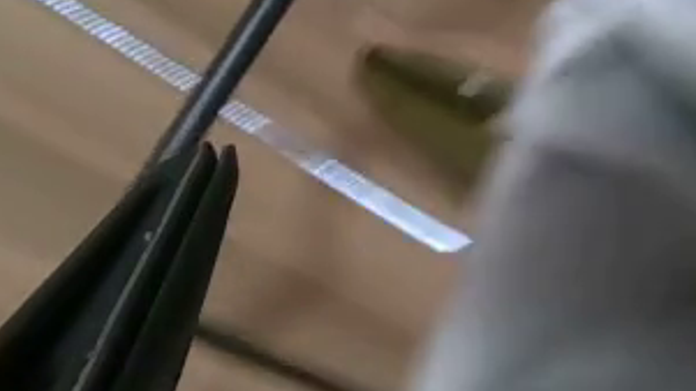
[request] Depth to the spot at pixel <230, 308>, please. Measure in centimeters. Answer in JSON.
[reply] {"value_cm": 79.0}
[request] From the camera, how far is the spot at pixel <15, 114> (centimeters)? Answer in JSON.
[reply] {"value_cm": 67.3}
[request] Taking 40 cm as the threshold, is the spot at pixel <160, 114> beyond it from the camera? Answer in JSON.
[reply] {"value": true}
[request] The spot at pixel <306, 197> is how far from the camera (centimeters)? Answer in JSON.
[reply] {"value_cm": 77.2}
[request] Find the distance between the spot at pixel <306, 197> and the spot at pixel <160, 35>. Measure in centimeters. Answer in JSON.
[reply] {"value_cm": 20.5}
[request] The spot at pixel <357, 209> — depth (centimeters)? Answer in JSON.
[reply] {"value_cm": 79.1}
